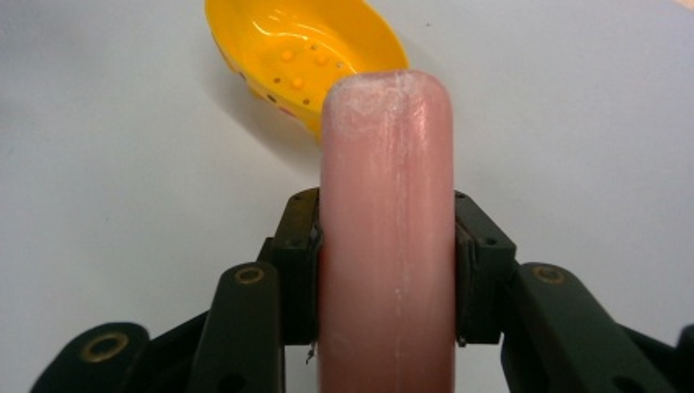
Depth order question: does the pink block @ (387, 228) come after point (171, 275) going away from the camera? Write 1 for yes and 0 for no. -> 0
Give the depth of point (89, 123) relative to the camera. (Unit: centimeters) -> The camera is 23.5 cm from point (89, 123).
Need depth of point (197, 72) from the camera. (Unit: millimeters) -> Maybe 245 mm.
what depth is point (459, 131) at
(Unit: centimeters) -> Point (459, 131) sits about 22.2 cm away.
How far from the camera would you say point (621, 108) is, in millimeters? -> Roughly 223 mm from the viewpoint.
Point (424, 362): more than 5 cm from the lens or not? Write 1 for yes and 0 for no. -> 1
